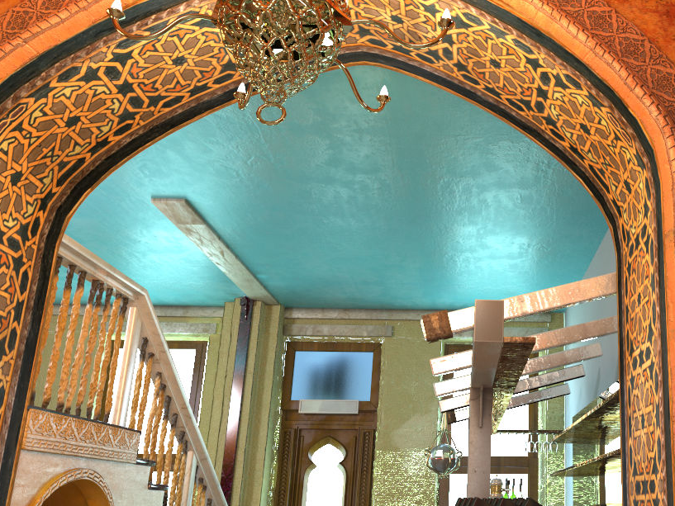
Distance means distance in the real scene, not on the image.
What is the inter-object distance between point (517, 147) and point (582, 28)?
8.37 ft

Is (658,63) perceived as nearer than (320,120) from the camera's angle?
Yes

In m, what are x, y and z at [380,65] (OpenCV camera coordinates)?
(0.29, -1.30, 5.10)

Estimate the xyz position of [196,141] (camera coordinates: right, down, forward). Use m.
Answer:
(-1.19, -0.94, 6.63)

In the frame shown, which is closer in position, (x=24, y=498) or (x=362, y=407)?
(x=24, y=498)

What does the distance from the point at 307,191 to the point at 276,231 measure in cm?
125

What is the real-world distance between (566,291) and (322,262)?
207 inches

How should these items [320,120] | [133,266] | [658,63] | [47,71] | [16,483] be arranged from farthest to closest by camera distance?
[133,266] > [320,120] > [16,483] > [47,71] > [658,63]

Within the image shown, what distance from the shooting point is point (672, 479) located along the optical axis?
2857 millimetres

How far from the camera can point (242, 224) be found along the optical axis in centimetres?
839

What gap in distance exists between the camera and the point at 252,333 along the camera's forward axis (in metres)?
11.0

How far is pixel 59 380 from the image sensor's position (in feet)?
39.1

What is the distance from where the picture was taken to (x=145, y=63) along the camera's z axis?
180 inches

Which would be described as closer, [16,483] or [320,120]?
[16,483]

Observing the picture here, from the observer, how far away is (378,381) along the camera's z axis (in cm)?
1111

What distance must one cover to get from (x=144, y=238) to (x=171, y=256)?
599 millimetres

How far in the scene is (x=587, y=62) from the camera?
11.8ft

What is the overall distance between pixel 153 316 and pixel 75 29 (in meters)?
2.80

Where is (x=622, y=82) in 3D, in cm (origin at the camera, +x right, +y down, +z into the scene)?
(141, -88, 345)

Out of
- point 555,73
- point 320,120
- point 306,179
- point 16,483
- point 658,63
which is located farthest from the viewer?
point 306,179

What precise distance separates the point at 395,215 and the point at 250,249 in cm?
220

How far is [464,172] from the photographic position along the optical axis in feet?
21.8

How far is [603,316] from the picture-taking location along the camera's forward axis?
7.57 meters
